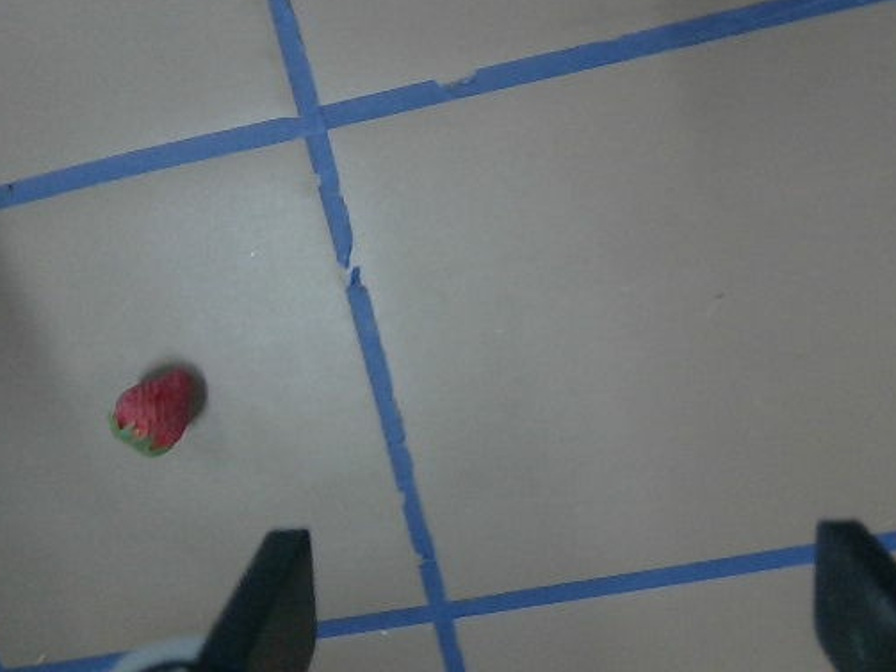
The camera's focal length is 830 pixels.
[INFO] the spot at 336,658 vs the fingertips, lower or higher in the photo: lower
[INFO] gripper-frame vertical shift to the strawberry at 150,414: down 3.3 cm
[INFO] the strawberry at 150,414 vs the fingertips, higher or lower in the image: higher
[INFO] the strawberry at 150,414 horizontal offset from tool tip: left 16.1 cm
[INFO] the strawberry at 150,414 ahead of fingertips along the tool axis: 18.8 cm
